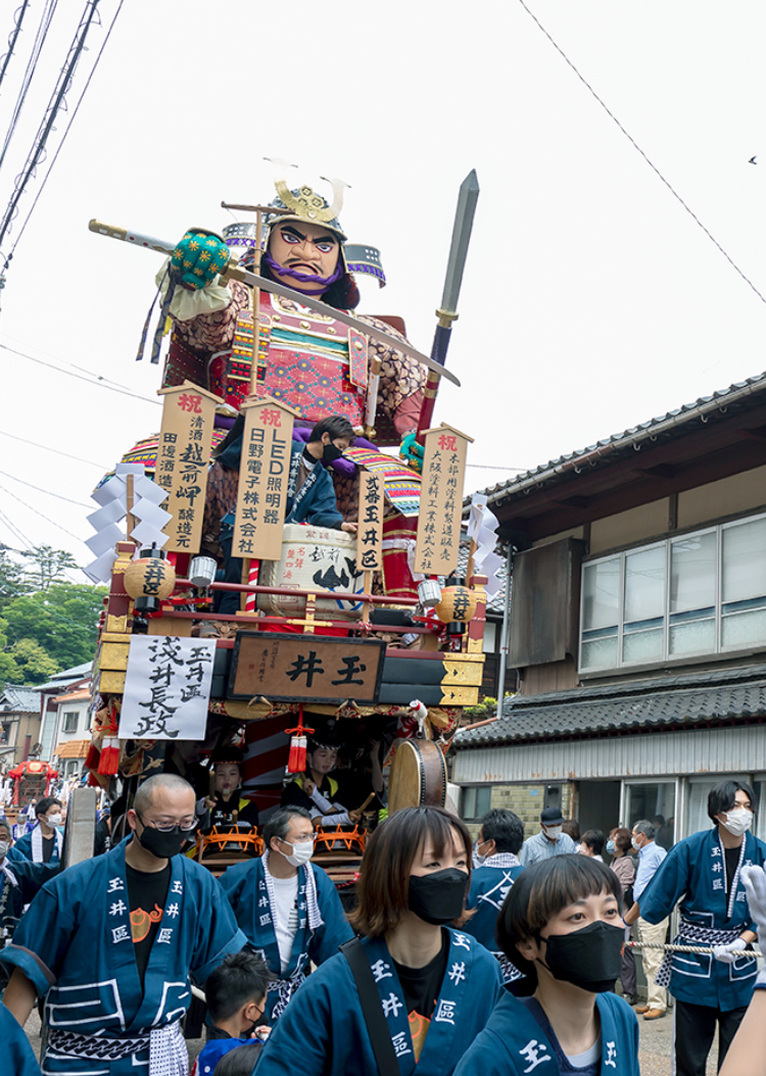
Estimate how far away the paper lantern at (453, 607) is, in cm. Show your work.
Opposite edges: (435, 607), (476, 607)
Actual size ≈ 29.7 cm
Apparent size = 476 - 435 = 41 px
Focal length ≈ 1010 px
Depth = focal length × actual size / apparent size = 1010 × 29.7 / 41 = 731.6 cm
